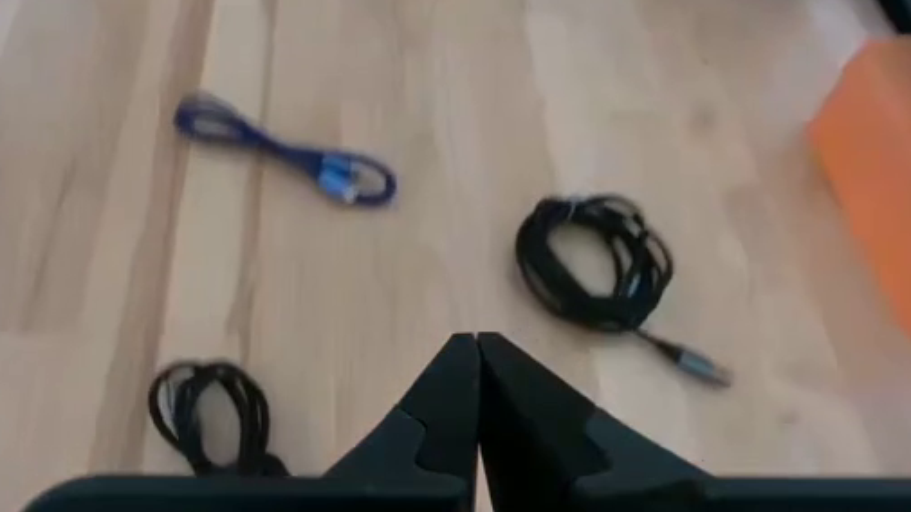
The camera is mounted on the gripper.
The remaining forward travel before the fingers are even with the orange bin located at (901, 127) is 23.4 cm.
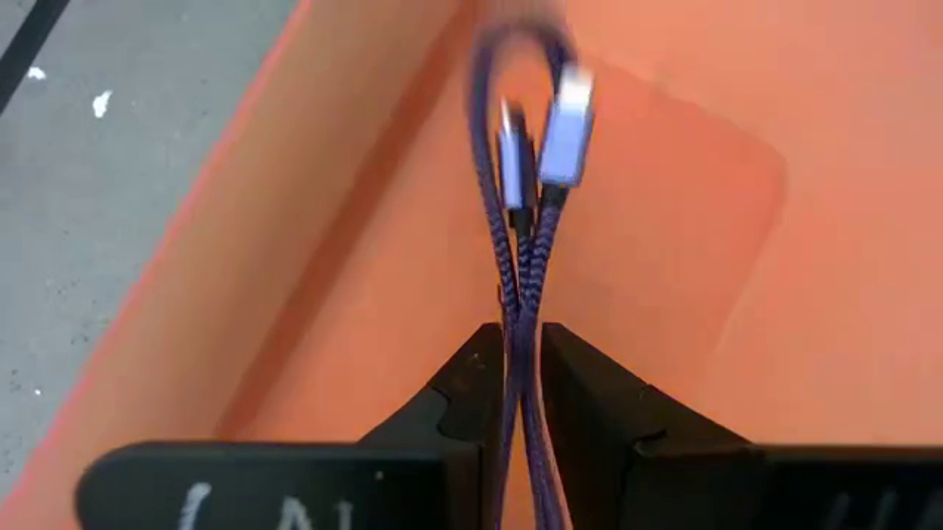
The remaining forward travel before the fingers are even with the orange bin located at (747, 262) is 3.2 cm.
